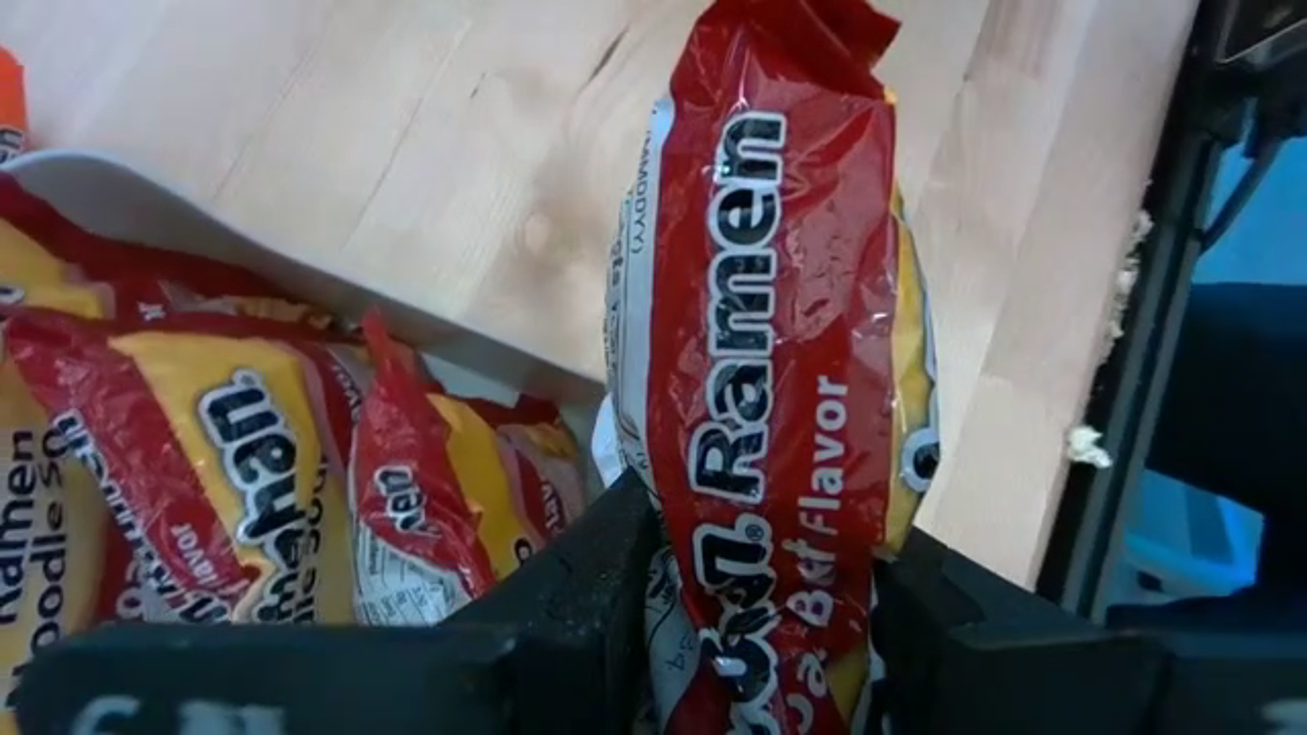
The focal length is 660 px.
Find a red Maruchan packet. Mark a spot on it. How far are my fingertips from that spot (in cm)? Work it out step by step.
Where the fingertips would meet: pixel (720, 490), depth ≈ 11.0 cm
Red Maruchan packet: pixel (772, 388), depth ≈ 7.2 cm
Forward = object depth − fingertip depth = 7.2 − 11.0 = -3.8 cm
Right of the fingertips ≈ 0.2 cm
Down from the fingertips ≈ -1.7 cm
Distance = √(forward² + right² + down²) = √((-3.8)² + 0.2² + (-1.7)²) = 4.2 cm
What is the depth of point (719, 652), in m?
0.075
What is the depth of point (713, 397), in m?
0.074
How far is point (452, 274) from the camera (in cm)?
24.5
